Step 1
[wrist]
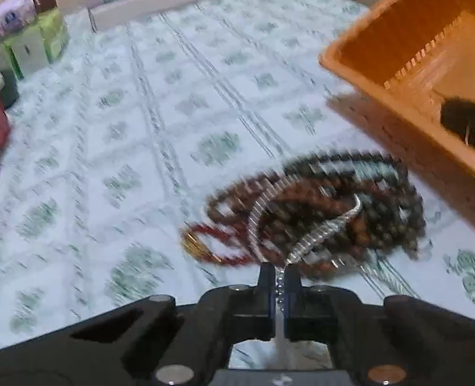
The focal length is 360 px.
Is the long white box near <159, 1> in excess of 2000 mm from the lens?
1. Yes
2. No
2
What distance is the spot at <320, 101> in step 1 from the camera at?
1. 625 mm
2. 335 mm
2
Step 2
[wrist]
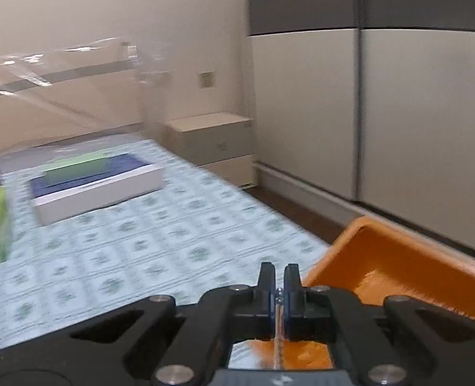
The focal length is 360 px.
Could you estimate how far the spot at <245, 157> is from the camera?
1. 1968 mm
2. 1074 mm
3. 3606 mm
1
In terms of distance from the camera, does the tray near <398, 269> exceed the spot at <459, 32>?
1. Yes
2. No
2
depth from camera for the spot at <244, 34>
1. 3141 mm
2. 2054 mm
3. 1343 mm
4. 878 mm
2
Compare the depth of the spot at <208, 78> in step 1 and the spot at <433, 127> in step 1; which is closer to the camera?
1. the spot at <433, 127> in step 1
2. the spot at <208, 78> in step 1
1
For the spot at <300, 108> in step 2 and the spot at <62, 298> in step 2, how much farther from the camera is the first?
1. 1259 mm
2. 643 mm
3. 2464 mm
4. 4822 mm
1
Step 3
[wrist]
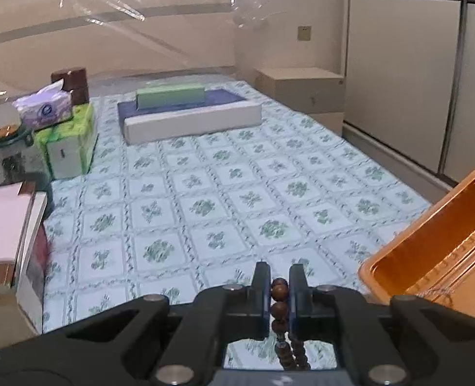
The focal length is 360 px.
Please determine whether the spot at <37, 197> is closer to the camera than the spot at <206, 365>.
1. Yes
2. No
2
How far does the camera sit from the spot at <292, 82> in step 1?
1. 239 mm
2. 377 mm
2
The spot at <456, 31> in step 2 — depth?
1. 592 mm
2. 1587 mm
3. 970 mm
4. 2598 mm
3
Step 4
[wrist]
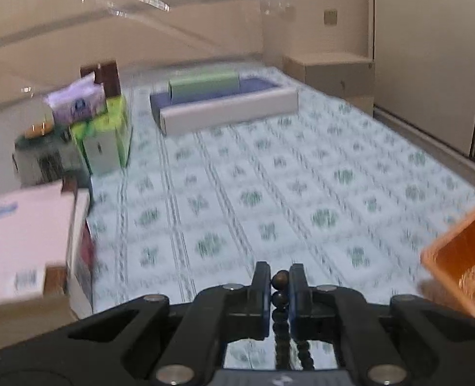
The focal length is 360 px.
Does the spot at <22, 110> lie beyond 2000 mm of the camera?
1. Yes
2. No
2
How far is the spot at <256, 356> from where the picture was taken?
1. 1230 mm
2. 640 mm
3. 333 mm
3
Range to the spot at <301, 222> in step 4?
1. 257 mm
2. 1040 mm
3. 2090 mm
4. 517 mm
4
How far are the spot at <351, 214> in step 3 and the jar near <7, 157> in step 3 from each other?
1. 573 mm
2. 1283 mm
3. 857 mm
1
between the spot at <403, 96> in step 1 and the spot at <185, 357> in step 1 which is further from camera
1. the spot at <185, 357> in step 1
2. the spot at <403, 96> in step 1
2
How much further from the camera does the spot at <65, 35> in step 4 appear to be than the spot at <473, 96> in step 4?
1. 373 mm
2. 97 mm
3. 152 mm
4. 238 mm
4
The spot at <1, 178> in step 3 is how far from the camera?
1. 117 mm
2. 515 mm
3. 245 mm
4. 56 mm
2
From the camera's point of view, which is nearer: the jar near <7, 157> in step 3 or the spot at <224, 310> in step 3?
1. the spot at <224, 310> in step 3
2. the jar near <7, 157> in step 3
1
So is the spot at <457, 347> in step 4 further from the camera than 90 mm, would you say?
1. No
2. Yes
1
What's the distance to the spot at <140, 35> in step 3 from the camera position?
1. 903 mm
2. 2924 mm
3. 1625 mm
3
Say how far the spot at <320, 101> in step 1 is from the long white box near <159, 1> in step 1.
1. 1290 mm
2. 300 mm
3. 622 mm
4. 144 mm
3
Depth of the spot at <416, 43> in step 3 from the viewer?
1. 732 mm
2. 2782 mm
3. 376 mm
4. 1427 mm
4
